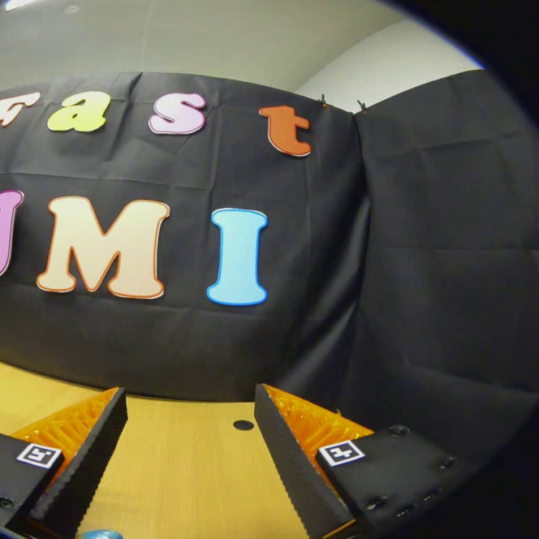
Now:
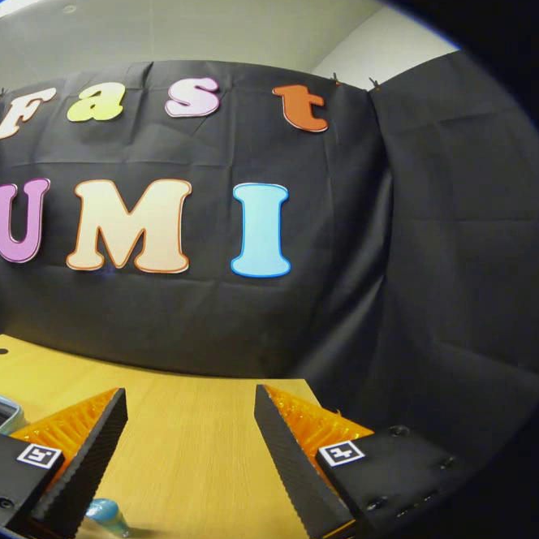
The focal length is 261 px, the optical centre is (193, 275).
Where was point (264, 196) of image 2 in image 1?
[242, 223]
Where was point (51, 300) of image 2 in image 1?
[20, 321]
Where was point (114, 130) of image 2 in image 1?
[95, 143]
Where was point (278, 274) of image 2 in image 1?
[254, 302]
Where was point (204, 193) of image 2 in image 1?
[182, 217]
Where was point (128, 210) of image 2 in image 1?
[103, 231]
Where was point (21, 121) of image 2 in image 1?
[0, 125]
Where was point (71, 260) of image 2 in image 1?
[42, 281]
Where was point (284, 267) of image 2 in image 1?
[260, 295]
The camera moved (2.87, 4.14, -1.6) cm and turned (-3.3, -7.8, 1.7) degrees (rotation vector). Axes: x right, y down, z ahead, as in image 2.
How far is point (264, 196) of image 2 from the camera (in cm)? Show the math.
In image 1: (242, 223)
Lens distortion: too large to triangulate
Depth ≈ 73.0 cm
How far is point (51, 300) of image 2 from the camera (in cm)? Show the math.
In image 1: (20, 321)
Lens distortion: too large to triangulate
Depth ≈ 74.8 cm
